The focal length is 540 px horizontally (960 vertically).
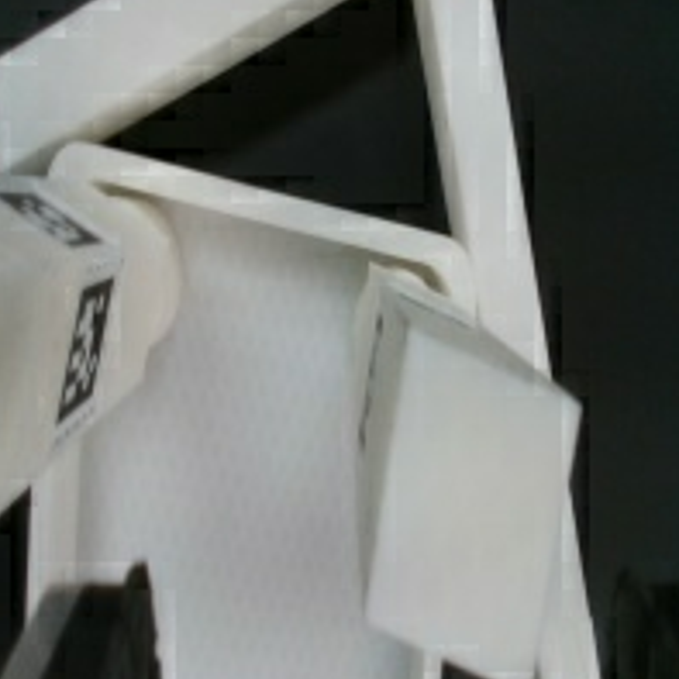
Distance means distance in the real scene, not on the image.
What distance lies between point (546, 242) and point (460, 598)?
147 mm

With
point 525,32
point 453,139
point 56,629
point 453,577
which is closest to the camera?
point 56,629

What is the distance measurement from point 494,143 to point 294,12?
0.245 ft

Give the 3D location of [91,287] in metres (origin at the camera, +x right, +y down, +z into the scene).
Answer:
(-0.061, -0.007, 0.135)

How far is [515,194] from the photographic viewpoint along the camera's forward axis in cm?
18.9

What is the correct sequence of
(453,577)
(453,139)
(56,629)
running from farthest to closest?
(453,139) → (453,577) → (56,629)

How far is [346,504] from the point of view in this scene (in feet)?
0.738

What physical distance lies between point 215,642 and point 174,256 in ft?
0.304

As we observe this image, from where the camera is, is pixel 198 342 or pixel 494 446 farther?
pixel 198 342

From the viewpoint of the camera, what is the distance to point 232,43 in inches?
7.42

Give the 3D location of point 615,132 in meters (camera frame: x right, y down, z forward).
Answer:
(0.110, -0.046, 0.216)

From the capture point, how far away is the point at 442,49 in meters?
0.185

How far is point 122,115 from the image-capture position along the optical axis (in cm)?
18.9

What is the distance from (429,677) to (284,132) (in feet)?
0.442

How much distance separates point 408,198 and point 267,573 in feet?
0.343

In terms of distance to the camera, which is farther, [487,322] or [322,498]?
[322,498]

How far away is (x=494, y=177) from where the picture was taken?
18.8 centimetres

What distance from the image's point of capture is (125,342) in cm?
16.7

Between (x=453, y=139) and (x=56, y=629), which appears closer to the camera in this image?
(x=56, y=629)

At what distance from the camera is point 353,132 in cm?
21.5

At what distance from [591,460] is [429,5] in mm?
125

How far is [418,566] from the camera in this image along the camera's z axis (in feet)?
0.310

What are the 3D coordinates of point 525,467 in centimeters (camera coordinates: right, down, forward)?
(3.2, 1.2, 9.3)
